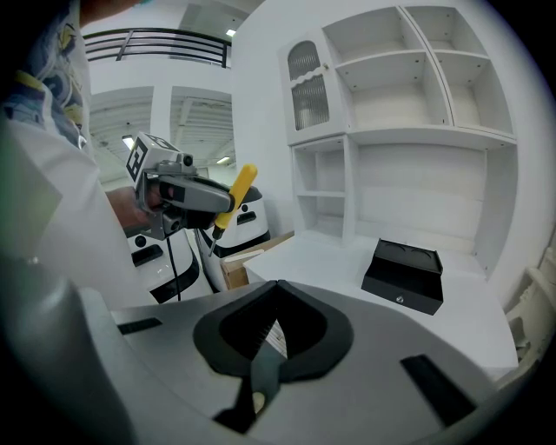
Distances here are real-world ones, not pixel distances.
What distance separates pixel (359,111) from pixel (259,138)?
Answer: 89.4cm.
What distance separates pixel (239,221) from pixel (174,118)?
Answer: 266.8cm.
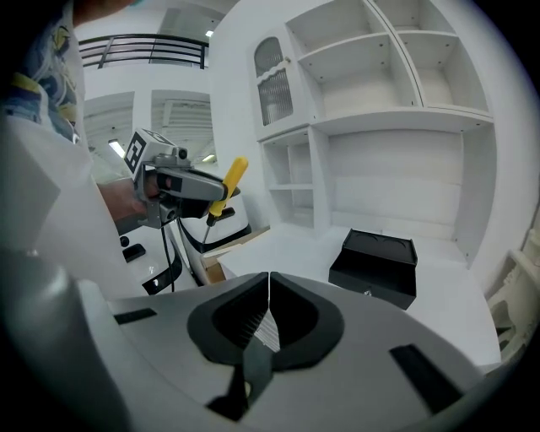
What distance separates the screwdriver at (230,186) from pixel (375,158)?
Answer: 68.0cm.
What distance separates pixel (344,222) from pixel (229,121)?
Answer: 138.7cm.
